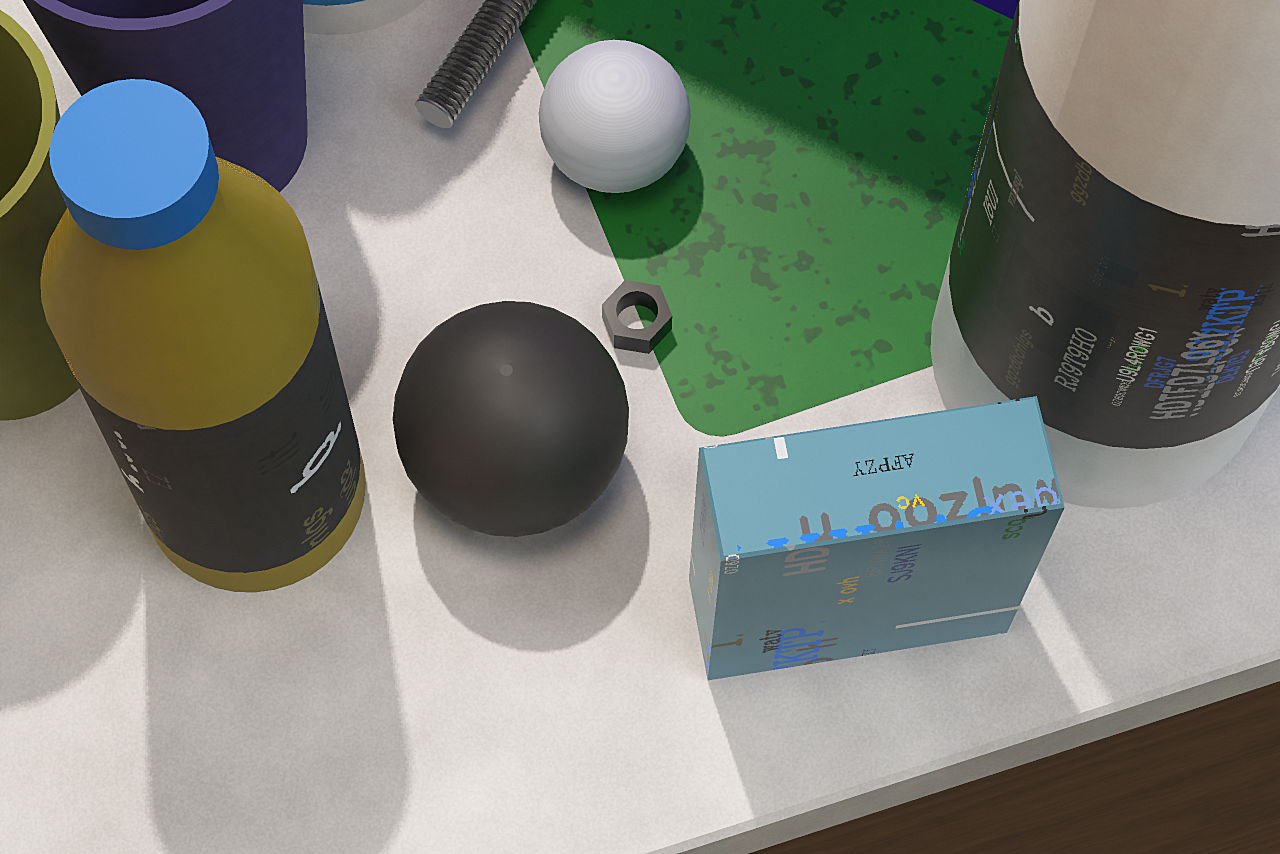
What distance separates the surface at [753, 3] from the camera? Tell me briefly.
The depth is 68.7 cm.
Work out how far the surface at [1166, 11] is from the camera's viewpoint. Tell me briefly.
Its depth is about 43.6 cm.
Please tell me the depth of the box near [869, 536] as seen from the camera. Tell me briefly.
53.3 cm or so.
